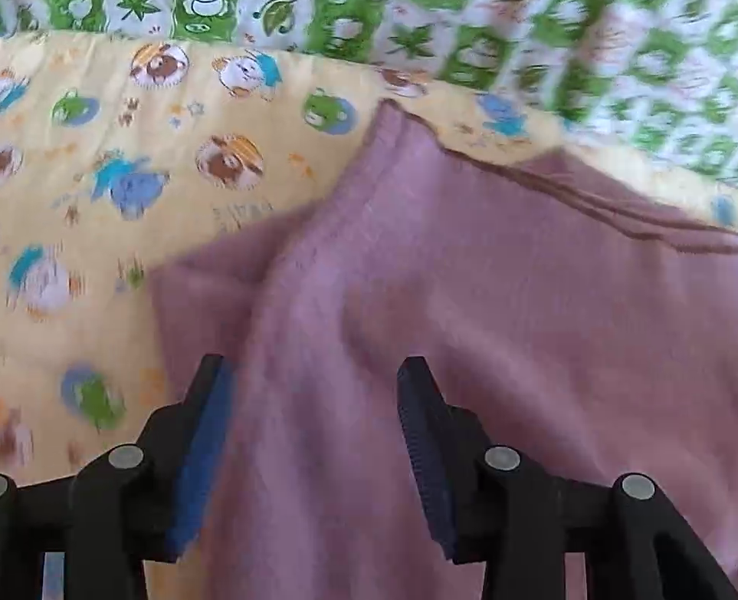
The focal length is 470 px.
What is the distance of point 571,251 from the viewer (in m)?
0.220

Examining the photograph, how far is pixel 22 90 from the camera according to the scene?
182 millimetres

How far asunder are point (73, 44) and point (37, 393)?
19.0 cm

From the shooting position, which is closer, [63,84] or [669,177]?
[63,84]

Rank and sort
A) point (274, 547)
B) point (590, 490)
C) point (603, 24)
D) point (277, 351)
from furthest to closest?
point (603, 24) > point (277, 351) > point (274, 547) > point (590, 490)

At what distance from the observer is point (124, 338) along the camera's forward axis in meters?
0.165

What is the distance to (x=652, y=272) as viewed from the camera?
0.740 feet

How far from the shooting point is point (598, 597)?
0.197 ft

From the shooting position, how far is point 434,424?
3.58 inches

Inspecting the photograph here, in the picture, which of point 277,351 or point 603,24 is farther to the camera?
point 603,24

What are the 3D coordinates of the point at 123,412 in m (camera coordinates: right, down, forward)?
(-0.090, 0.045, 0.158)

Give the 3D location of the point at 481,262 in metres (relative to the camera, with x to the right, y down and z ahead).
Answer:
(0.050, -0.016, 0.207)

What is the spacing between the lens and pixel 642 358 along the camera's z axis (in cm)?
20.6

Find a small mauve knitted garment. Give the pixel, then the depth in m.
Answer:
[516,314], 0.198 m

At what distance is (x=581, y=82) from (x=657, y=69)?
0.062 m

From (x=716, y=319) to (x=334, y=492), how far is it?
0.754 feet

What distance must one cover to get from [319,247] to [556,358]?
11.2cm

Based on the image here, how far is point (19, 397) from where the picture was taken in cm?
14.7
